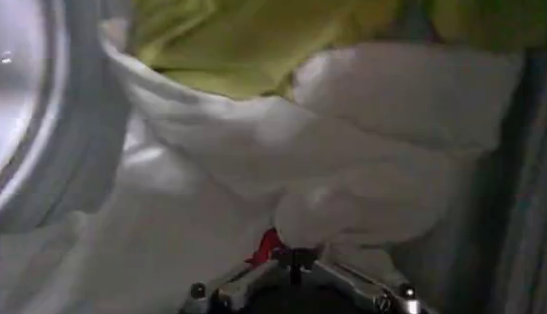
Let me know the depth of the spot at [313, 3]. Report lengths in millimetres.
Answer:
261
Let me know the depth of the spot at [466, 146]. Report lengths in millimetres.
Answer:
245
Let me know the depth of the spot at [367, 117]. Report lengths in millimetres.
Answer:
253
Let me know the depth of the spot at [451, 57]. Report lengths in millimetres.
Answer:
252
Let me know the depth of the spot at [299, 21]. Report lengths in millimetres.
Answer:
262
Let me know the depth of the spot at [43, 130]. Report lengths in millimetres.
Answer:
343
